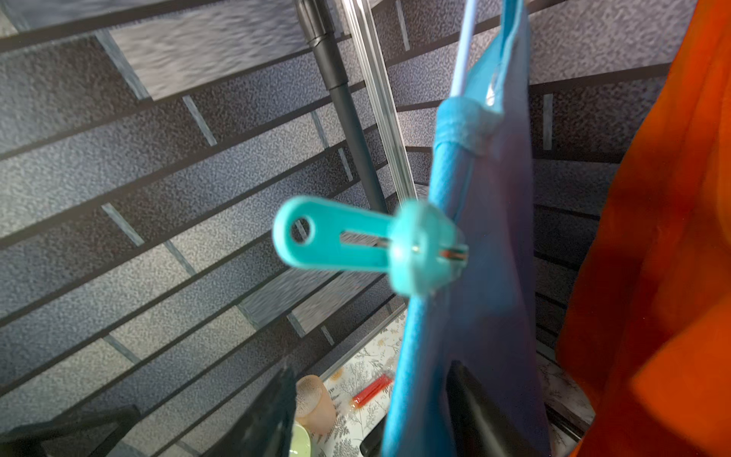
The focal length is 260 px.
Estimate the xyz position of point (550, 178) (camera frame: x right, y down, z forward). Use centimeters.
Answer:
(26.9, -7.2, 38.0)

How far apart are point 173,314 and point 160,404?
186 mm

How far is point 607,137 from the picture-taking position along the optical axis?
305 millimetres

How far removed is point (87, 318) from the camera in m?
0.405

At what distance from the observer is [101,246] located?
0.389 meters

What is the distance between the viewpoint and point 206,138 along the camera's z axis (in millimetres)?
421

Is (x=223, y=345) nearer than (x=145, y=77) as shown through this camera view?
No

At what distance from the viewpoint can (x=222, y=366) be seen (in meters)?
0.546

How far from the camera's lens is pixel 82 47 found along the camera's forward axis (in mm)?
326

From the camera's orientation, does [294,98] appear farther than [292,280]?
No

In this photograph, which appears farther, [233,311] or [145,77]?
[233,311]

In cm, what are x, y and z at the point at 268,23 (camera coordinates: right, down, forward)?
(-16.8, -32.3, 42.9)

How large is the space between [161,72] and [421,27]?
0.405m

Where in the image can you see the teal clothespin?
(340, 241)

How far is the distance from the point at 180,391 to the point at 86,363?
6.31 inches

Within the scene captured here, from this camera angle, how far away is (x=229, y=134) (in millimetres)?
437

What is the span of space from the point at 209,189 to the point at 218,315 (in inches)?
9.34

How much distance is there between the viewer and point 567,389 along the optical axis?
45.7cm
